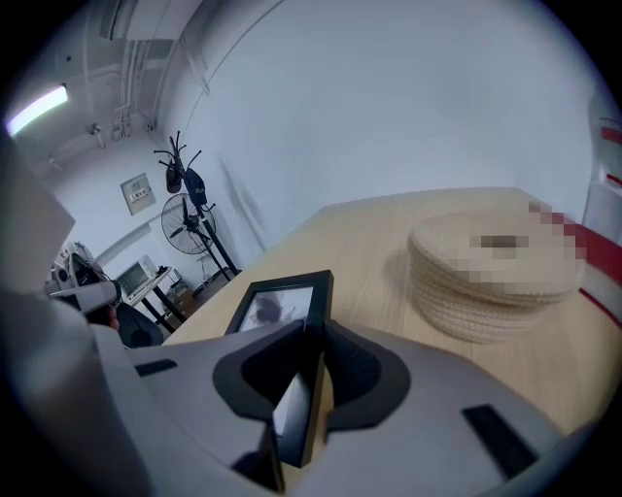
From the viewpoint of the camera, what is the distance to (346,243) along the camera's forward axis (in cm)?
37.9

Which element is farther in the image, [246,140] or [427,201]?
[246,140]

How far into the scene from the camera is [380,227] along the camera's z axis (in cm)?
38.7

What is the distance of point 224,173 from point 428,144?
59.45 inches

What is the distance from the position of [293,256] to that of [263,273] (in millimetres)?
95

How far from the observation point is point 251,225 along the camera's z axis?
4.435ft

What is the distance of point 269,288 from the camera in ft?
0.48

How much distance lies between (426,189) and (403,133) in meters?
0.26

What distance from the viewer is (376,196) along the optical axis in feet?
2.22

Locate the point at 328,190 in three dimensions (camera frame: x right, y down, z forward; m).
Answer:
(0.076, -0.327, 0.791)

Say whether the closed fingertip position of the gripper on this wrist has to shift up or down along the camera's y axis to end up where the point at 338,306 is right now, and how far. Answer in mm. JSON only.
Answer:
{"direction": "down", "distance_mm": 35}

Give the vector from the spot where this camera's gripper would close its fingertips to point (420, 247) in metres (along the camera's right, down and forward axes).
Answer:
(0.119, -0.055, 0.029)

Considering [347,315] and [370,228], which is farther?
[370,228]

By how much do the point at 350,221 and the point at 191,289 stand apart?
2779mm

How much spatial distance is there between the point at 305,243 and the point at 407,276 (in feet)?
1.04

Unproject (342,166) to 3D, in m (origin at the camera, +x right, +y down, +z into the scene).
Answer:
(0.141, -0.416, 0.676)

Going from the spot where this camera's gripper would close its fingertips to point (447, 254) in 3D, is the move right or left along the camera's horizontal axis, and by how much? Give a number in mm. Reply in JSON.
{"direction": "right", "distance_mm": 131}

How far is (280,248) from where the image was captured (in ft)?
1.64

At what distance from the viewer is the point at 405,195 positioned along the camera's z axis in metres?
0.56

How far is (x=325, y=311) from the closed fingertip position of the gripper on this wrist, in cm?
1.9

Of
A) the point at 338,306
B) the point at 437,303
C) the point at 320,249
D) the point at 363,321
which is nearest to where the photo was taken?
the point at 437,303

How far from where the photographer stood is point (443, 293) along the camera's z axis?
0.351 ft

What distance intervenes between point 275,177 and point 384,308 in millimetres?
986

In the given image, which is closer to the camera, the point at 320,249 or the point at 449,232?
the point at 449,232

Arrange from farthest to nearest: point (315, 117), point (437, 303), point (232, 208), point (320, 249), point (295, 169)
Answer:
point (232, 208)
point (295, 169)
point (315, 117)
point (320, 249)
point (437, 303)

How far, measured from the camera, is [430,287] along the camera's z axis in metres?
0.12

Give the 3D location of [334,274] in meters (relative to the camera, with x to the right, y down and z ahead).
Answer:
(0.040, 0.050, 0.284)
